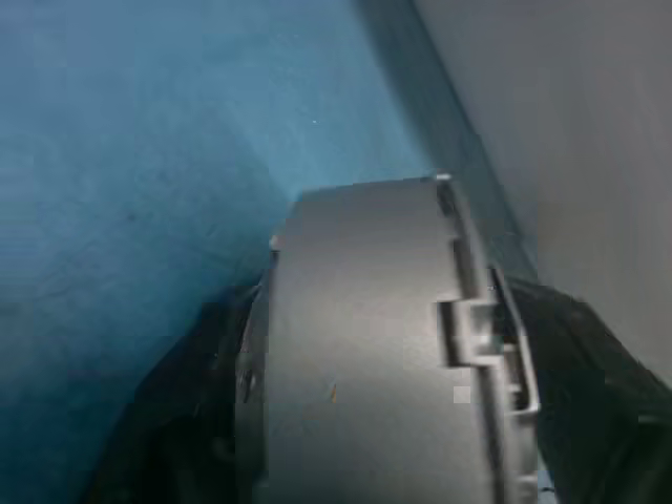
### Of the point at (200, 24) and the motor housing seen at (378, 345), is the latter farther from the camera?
No

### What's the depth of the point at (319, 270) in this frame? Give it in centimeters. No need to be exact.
About 7 cm

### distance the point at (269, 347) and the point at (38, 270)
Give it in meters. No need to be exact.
About 0.05 m

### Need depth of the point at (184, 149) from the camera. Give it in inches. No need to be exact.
About 4 in

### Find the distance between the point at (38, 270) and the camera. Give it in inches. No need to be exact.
About 3 in

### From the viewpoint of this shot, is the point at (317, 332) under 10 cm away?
Yes

